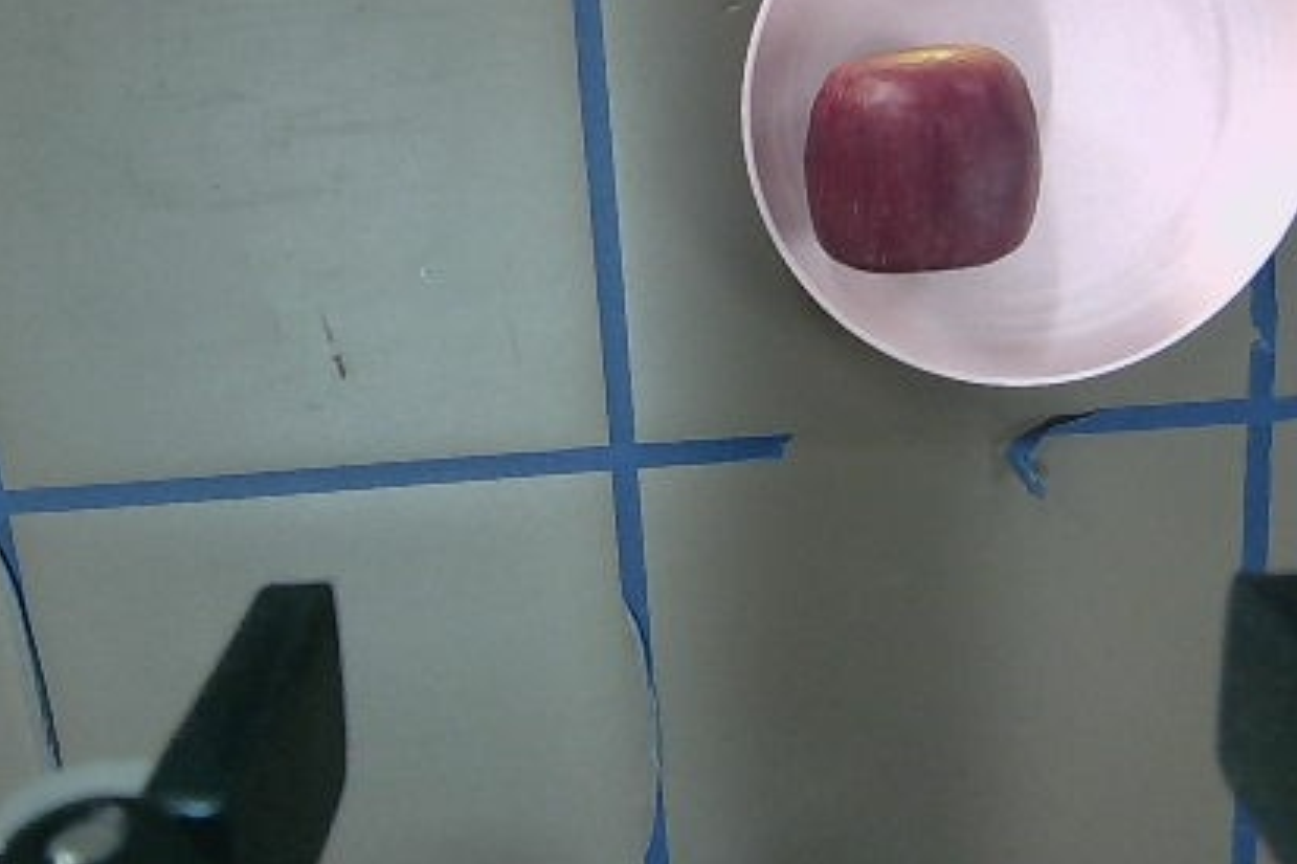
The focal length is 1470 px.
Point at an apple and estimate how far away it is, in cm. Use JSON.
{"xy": [921, 158], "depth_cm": 44.4}
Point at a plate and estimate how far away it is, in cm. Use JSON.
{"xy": [1163, 80], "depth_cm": 50.9}
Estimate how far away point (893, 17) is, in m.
0.50
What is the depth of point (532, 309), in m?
0.53
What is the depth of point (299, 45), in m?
0.51
